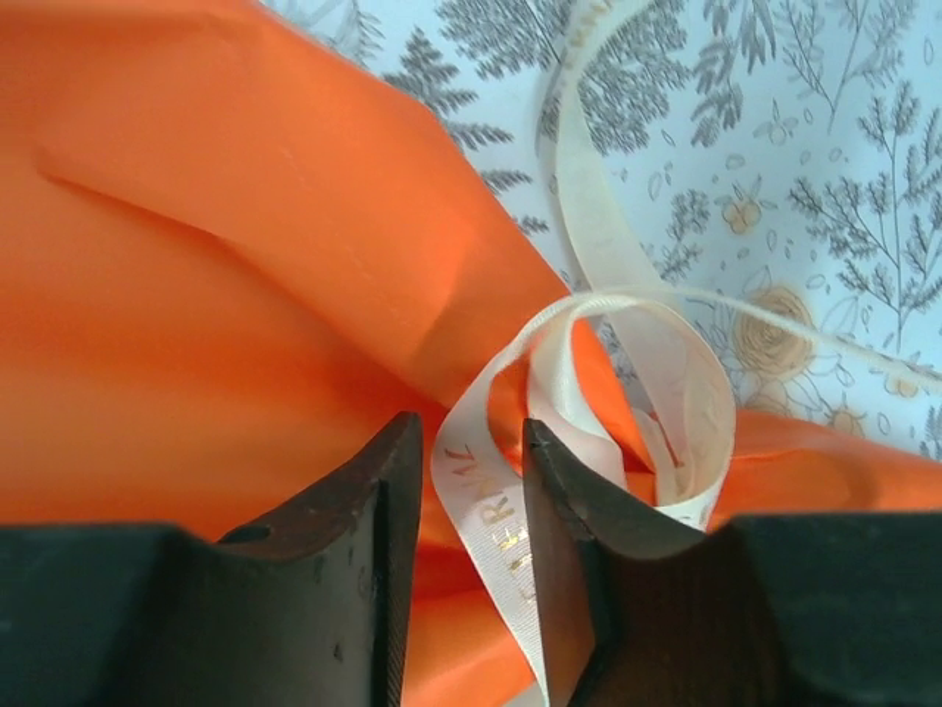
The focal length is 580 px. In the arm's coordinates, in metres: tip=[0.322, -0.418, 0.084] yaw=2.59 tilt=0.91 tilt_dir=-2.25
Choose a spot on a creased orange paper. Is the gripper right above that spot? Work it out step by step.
Creased orange paper: pixel (256, 261)
Where the gripper would land: (470, 427)
Gap right in the picture ≈ -0.054 m
Gap up in the picture ≈ 0.042 m
Picture right, in the arm's axes = (cos(yaw), sin(yaw)) = (cos(2.59), sin(2.59)) = (-0.852, 0.524)
Picture up, in the arm's axes = (-sin(yaw), cos(yaw)) = (-0.524, -0.852)
Move = gap right * picture right + gap up * picture up = -0.054 * (-0.852, 0.524) + 0.042 * (-0.524, -0.852) = (0.024, -0.064) m
Target = tip + move = (0.322, -0.418) + (0.024, -0.064) = (0.346, -0.482) m
Length of the move = sqrt(0.024^2 + (-0.064)^2) = 0.068 m
Lined up (within 0.02 m)? 0.068 >= 0.02, so no
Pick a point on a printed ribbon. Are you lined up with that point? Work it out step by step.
Printed ribbon: pixel (679, 368)
Where the gripper would land: (470, 427)
Gap right in the picture ≈ 0.074 m
Gap up in the picture ≈ 0.016 m
Picture right, in the arm's axes = (cos(yaw), sin(yaw)) = (cos(2.59), sin(2.59)) = (-0.852, 0.524)
Picture up, in the arm's axes = (-sin(yaw), cos(yaw)) = (-0.524, -0.852)
Move = gap right * picture right + gap up * picture up = 0.074 * (-0.852, 0.524) + 0.016 * (-0.524, -0.852) = (-0.071, 0.025) m
Target = tip + move = (0.322, -0.418) + (-0.071, 0.025) = (0.251, -0.393) m
Length of the move = sqrt((-0.071)^2 + 0.025^2) = 0.075 m
Lined up (within 0.02 m)? 0.075 >= 0.02, so no
